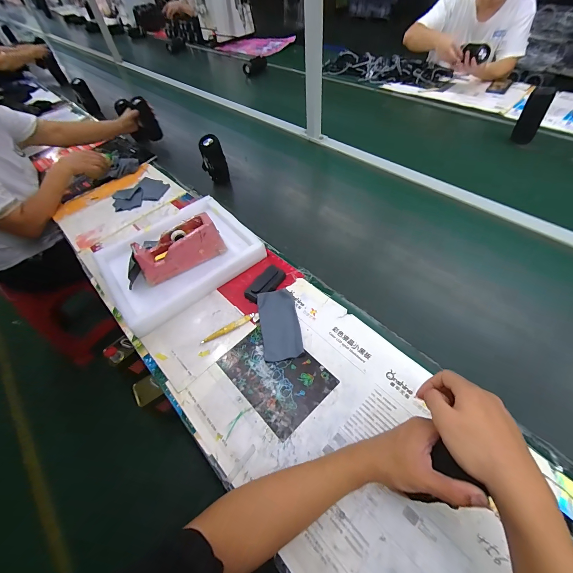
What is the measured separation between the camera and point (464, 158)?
120.0cm

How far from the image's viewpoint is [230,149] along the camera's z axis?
3.488 feet

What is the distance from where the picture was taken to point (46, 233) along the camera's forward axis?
3.447ft

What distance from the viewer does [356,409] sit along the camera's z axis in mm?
496

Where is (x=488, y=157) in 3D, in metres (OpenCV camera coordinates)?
(0.827, -0.529, 1.155)

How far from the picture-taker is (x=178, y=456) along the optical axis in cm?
117.5

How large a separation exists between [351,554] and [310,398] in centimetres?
21.2

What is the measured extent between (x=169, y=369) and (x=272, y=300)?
0.830 feet

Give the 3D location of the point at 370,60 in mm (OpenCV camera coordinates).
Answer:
(440, -1192, 1487)

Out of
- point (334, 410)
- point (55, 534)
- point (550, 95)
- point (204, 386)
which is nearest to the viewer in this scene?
point (334, 410)

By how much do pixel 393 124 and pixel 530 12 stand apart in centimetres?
81.3

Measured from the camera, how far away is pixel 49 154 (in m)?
1.279

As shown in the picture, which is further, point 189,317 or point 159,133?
point 159,133

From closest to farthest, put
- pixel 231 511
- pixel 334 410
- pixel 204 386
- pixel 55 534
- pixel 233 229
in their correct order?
pixel 231 511
pixel 334 410
pixel 204 386
pixel 233 229
pixel 55 534

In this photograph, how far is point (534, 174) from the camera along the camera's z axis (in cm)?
108.1

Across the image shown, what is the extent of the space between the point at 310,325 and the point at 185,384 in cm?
27.6

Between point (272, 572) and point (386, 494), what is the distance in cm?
19.9

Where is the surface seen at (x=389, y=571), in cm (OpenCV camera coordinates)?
(13.6, 37.6, 37.3)

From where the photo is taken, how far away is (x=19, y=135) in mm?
1038

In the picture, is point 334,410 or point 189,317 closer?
point 334,410

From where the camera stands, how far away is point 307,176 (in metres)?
1.117

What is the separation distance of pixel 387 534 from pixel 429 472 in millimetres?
152

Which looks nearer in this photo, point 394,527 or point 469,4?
point 394,527
